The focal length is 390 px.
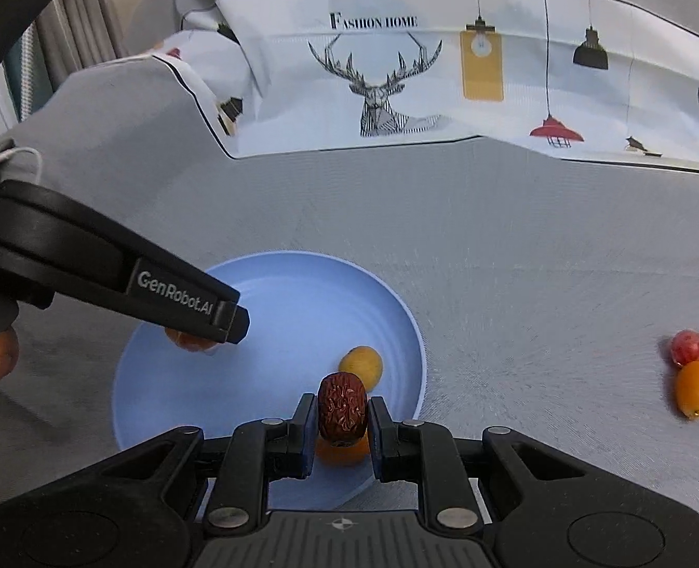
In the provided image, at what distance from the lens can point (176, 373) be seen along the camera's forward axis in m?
0.236

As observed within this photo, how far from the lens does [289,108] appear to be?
0.513m

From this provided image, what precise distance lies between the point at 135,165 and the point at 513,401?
1.251 ft

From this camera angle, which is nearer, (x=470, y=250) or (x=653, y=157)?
(x=470, y=250)

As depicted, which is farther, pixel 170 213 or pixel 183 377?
pixel 170 213

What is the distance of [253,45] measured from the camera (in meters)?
0.476

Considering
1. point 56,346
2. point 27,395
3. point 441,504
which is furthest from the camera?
point 56,346

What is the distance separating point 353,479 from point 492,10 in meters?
0.569

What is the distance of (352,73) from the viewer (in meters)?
0.504

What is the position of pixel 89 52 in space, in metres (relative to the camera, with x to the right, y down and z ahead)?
(-0.580, -0.539, 0.613)

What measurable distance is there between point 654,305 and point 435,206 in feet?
0.713

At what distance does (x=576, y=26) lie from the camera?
0.381 m

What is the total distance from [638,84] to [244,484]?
25.46 inches

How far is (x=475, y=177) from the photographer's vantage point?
0.381m

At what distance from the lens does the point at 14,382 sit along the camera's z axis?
17.9cm

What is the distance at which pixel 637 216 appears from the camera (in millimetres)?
323

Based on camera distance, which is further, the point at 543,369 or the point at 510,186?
the point at 510,186

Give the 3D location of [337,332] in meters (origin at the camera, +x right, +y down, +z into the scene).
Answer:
(-0.008, 0.031, 0.251)

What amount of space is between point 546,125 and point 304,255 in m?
0.402

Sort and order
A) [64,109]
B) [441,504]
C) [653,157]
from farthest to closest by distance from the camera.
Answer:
[653,157]
[64,109]
[441,504]

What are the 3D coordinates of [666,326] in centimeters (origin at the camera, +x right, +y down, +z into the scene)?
(25.0, 2.8, 23.0)

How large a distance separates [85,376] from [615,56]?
2.303 ft

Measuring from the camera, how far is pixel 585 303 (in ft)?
0.839
